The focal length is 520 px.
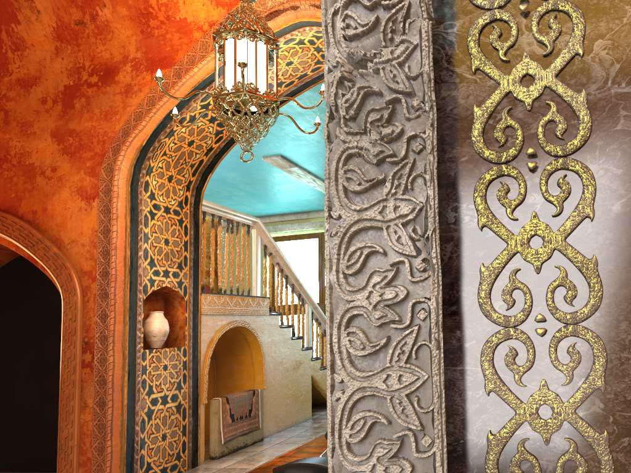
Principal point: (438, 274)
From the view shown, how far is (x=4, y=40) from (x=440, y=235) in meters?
6.72

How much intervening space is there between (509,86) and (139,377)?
532cm

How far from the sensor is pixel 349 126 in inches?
43.5

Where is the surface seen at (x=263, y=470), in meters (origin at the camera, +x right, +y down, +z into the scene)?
(-0.53, 0.60, 1.60)

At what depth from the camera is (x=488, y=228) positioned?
1.11m

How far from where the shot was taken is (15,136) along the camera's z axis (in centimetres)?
549

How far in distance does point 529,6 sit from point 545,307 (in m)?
0.65

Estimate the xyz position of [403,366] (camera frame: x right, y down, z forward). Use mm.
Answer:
(-71, 176, 1003)

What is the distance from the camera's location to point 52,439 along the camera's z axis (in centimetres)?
603

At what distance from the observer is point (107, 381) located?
4.90 meters

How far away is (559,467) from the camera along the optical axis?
1.03 meters

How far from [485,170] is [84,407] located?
5459mm

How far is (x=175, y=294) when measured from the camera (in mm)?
5834

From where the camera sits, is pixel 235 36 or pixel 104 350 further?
pixel 104 350

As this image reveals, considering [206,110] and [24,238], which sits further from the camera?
[24,238]

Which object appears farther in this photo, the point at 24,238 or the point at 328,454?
the point at 24,238

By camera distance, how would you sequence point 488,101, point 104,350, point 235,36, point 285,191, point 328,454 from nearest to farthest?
point 328,454
point 488,101
point 235,36
point 104,350
point 285,191

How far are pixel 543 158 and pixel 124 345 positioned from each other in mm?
5182

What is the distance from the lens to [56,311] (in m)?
6.17

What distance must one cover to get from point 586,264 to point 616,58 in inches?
16.9

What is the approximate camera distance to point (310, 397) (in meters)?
8.76

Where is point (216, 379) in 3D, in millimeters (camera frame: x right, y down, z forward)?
(-3211, 1508, 7535)

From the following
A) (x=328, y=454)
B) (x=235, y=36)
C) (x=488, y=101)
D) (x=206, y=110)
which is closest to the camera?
(x=328, y=454)
